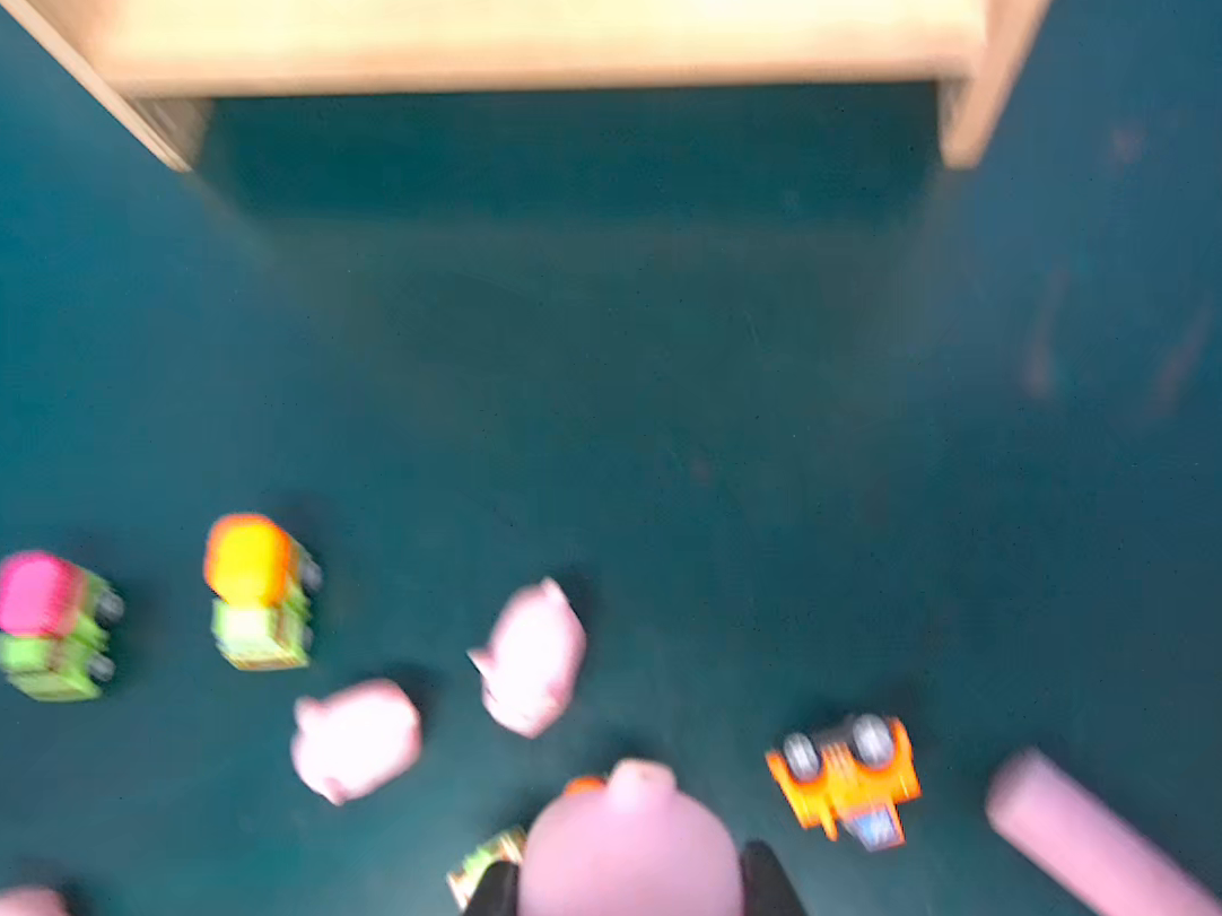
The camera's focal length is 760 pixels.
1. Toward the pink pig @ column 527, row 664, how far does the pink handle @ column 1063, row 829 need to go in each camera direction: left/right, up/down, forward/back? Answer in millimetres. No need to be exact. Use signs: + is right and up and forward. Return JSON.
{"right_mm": -167, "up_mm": 37, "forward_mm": 42}
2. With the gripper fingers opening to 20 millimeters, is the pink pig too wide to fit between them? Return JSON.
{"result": true}
